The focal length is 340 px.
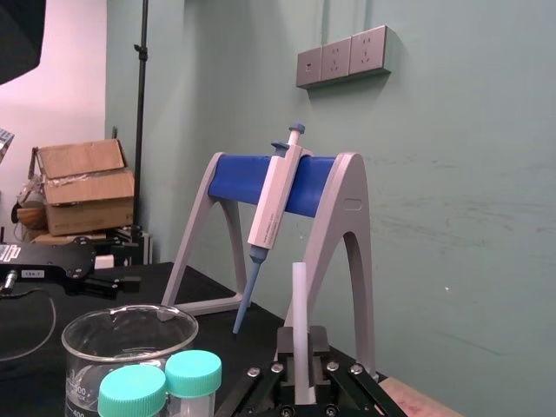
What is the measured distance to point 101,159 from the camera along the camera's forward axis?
67.26 inches

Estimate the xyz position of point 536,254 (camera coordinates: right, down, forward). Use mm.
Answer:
(412, 65, 548)

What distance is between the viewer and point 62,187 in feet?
5.25

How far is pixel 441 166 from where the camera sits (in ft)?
2.17

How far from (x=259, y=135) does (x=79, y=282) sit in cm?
80.1

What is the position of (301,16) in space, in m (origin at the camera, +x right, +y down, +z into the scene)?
(0.054, -0.547, 0.943)

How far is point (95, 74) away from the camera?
2346 millimetres

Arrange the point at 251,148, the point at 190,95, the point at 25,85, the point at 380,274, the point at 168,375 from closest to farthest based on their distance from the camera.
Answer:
the point at 168,375 < the point at 380,274 < the point at 251,148 < the point at 190,95 < the point at 25,85

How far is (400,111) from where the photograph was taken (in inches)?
28.59

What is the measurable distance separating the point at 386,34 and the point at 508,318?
594mm

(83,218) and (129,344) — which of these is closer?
(129,344)

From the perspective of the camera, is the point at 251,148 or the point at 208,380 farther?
the point at 251,148

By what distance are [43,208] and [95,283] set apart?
1.89 metres

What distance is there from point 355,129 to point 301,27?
1.198 feet

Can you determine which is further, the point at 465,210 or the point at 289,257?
the point at 289,257

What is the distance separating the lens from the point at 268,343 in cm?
49.3

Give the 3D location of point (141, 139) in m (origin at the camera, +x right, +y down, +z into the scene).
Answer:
(-0.462, -0.246, 1.122)

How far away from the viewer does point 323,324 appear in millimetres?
880

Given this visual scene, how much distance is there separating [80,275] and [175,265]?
0.603ft

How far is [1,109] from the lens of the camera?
2059 millimetres

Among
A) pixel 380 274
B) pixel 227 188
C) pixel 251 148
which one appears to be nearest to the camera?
pixel 227 188

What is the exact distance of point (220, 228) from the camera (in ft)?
4.17

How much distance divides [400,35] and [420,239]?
43.4cm
